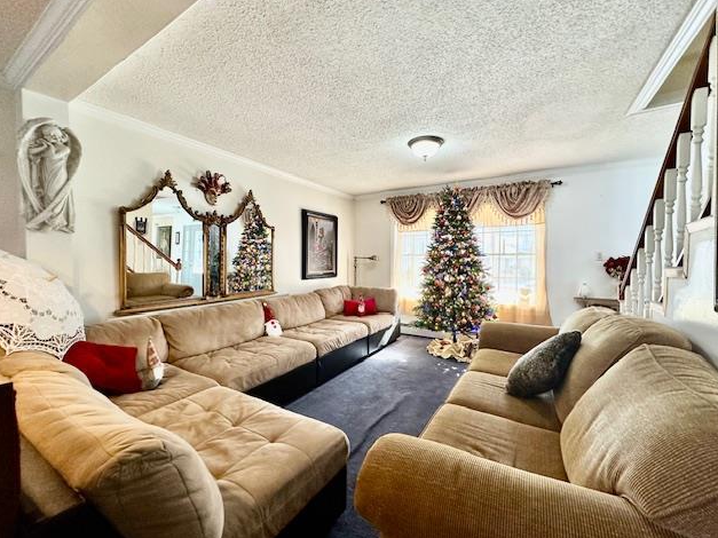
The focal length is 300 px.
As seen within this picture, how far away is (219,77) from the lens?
1.98 meters

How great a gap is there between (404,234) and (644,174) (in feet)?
10.2

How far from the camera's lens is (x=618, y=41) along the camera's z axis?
1.64m

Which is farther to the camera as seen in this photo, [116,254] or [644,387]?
[116,254]

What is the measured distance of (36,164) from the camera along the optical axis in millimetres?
1946

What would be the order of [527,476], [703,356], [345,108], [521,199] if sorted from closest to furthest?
[527,476]
[703,356]
[345,108]
[521,199]

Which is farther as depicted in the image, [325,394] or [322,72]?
[325,394]

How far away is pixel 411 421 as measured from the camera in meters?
2.37

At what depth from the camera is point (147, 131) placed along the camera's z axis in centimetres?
274

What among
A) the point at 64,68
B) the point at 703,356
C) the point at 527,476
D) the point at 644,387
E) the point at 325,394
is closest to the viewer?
the point at 527,476

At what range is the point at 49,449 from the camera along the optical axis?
2.32ft

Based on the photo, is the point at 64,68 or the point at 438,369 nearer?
the point at 64,68

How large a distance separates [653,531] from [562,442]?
638 mm

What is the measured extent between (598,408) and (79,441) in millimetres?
1581

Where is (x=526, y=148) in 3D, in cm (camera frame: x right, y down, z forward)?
(180, -130, 326)

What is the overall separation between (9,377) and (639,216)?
5395mm

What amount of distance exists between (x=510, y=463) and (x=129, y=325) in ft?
8.62

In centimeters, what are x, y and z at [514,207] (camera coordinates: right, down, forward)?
(217, -85, 420)

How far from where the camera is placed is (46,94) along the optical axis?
2.02 metres

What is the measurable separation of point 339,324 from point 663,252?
301cm

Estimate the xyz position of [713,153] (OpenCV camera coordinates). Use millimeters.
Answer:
(1320, -428, 1116)

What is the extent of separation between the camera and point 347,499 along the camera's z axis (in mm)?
1638

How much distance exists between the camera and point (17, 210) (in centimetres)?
201
